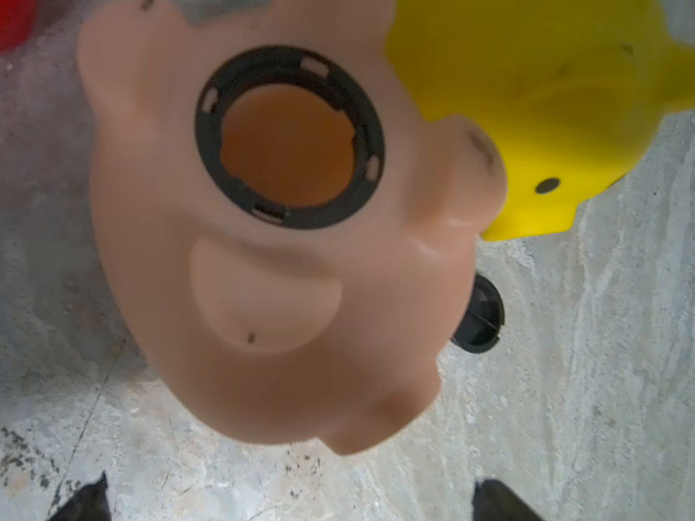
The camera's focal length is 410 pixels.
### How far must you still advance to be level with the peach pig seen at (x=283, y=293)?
1.5 centimeters forward.

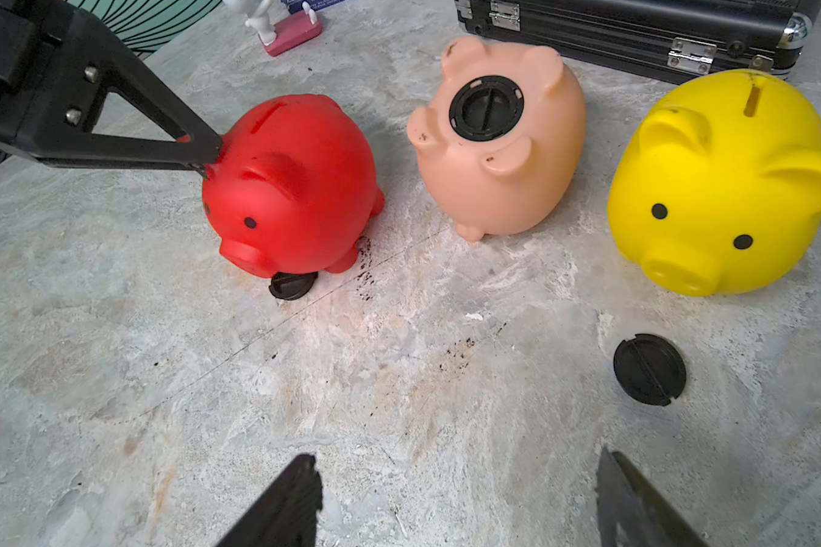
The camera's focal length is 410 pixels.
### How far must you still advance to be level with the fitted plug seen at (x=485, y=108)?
18.5 centimeters forward.

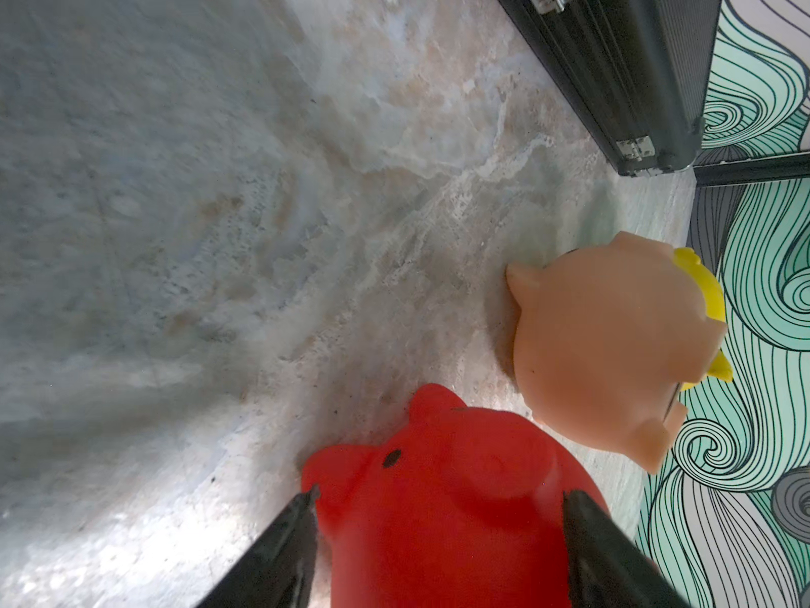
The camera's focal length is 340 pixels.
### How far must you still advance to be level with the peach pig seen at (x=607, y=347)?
8.2 centimeters forward.

